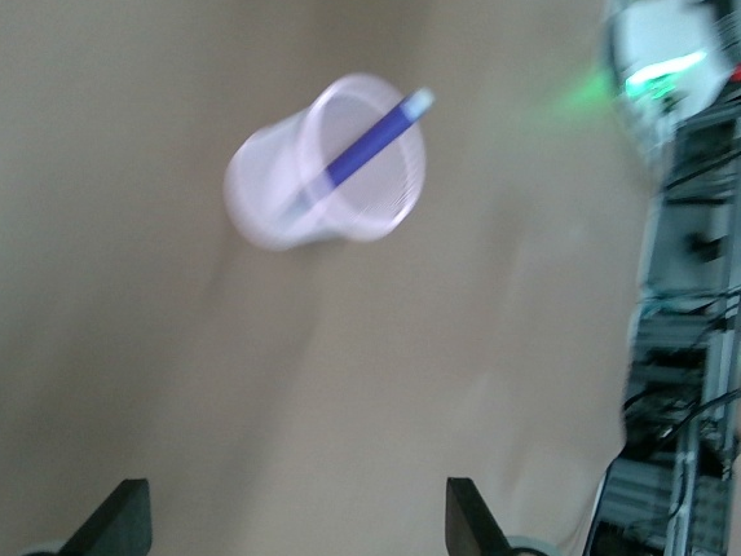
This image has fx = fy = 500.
* **lateral correction for the holder near <282, 184>:** 2cm to the left
* **the holder near <282, 184> ahead of fingertips along the approach axis:** 15cm
